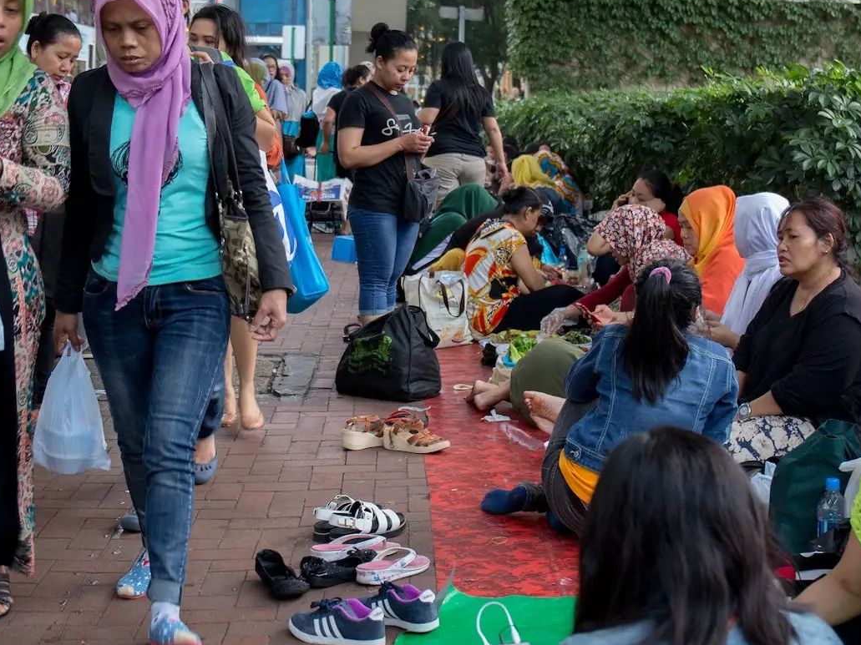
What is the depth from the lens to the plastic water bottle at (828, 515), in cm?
399.2
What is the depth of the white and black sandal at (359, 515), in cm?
516.0
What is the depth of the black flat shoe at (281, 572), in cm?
452.3
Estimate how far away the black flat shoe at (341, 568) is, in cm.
466.4
